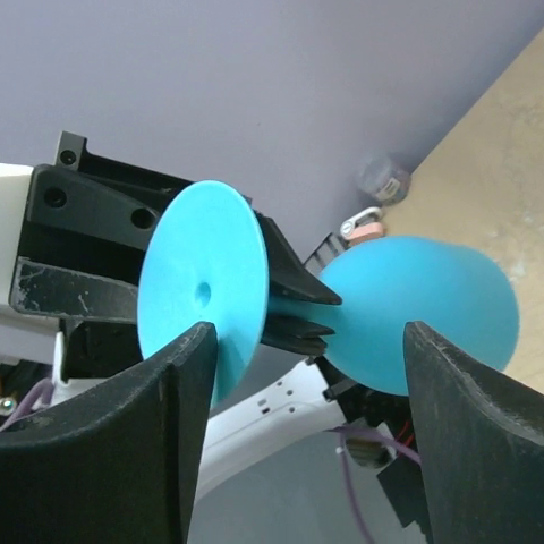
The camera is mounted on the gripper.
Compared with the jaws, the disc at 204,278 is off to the left.
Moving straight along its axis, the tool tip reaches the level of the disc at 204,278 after 0.017 metres.
